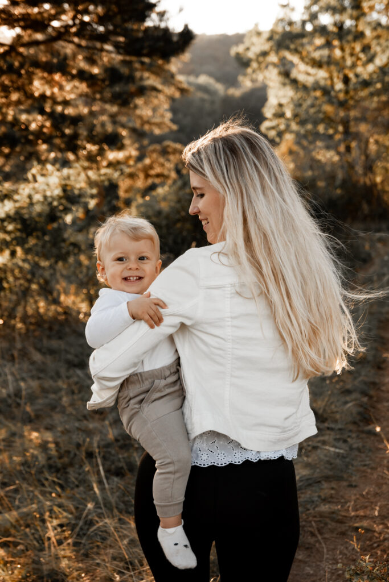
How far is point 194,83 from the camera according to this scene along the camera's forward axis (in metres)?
33.5

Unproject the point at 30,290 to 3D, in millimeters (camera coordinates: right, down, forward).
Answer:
(-2058, -11, 6293)

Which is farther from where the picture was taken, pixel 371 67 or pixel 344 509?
pixel 371 67

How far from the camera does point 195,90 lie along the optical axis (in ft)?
103

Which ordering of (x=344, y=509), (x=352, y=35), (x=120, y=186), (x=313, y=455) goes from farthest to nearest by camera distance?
(x=352, y=35)
(x=120, y=186)
(x=313, y=455)
(x=344, y=509)

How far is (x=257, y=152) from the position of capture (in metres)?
1.51

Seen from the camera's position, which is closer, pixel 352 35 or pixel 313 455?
pixel 313 455

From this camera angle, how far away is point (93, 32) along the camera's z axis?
24.5ft

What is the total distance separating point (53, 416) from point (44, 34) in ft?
18.5

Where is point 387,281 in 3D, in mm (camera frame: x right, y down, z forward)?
(2851, -139, 7430)

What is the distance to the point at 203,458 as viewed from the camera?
149 centimetres

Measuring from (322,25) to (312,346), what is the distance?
17.6 metres

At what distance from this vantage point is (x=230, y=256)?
4.65 ft

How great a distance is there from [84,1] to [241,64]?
16986 millimetres

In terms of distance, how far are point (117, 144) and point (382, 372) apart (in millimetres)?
5979

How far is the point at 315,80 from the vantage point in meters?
16.9

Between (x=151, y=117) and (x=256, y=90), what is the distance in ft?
75.1

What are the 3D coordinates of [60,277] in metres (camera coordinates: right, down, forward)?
(-1.71, -0.17, 6.39)

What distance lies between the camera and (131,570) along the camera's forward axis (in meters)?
2.53

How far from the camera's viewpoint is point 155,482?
4.80ft

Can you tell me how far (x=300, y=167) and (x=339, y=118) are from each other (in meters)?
3.68

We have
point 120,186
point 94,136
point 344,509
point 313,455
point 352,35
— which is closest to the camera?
point 344,509
